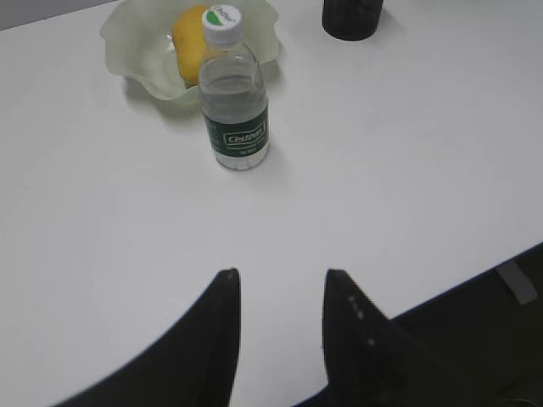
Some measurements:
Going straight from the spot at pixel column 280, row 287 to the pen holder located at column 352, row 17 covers 359 millimeters.
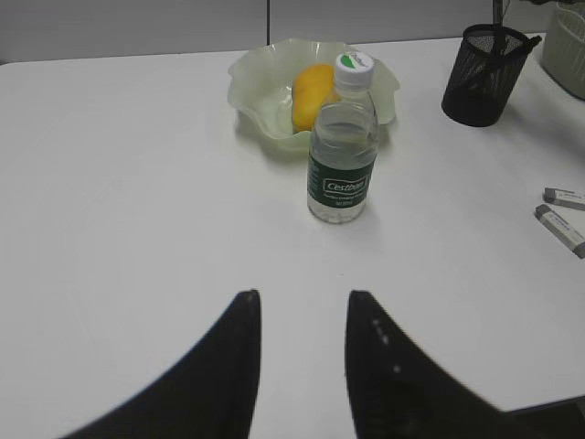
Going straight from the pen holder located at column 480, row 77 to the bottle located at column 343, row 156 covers 251 millimeters.
